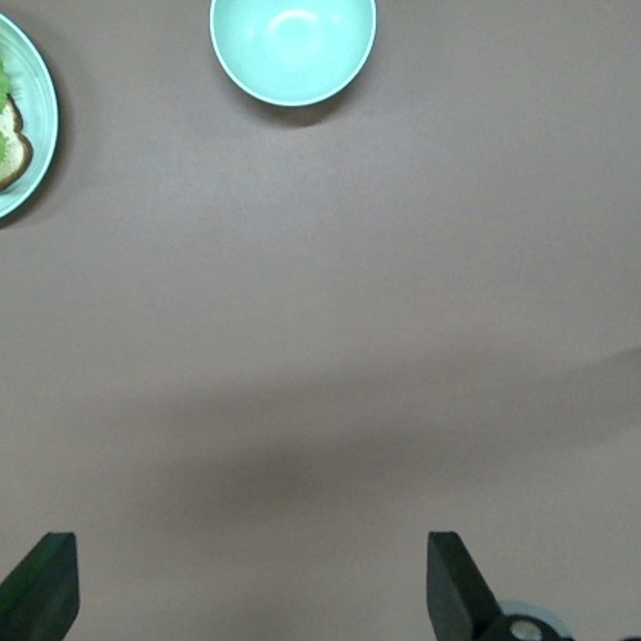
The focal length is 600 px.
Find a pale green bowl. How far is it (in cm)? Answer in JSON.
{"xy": [292, 16], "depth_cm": 51.7}
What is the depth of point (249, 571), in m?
0.594
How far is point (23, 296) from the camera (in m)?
0.558
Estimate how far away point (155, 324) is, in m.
0.561
